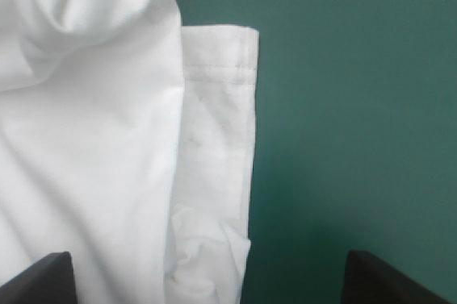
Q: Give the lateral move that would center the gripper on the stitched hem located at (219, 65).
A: Right by 0.6 cm
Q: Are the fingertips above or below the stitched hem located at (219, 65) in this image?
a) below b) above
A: a)
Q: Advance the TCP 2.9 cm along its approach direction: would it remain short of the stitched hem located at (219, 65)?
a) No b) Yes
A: b)
